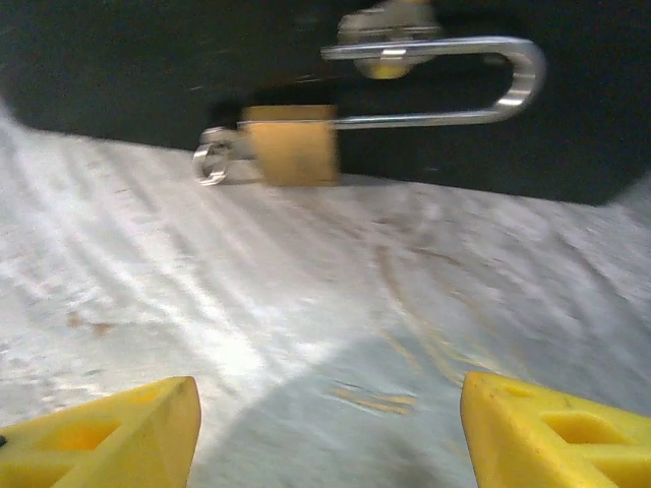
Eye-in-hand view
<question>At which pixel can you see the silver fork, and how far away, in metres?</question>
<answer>I don't see the silver fork anywhere in the frame.</answer>
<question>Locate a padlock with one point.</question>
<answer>(293, 142)</answer>
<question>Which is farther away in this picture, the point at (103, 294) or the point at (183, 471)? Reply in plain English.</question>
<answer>The point at (103, 294) lies farther out.</answer>
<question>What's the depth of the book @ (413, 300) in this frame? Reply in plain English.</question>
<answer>There isn't a book in this view.</answer>
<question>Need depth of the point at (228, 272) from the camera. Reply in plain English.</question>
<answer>Maybe 0.123 metres.</answer>
